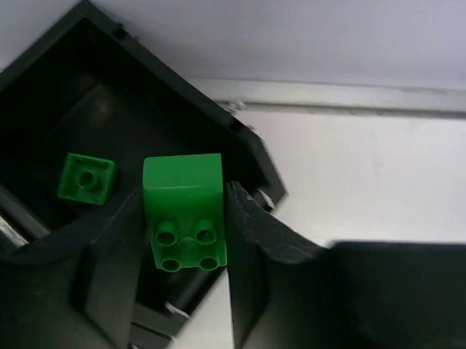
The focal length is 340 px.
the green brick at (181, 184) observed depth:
127 millimetres
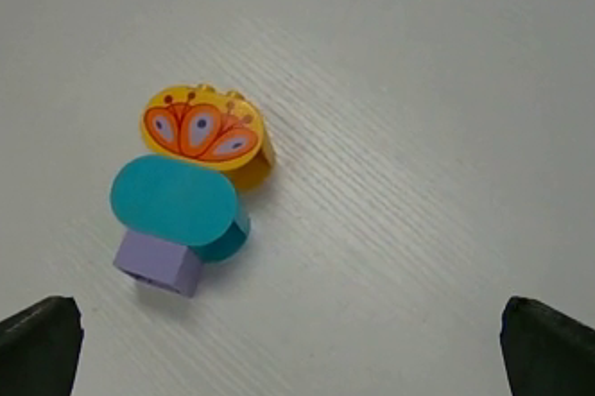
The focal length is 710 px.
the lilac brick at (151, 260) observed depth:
321 millimetres
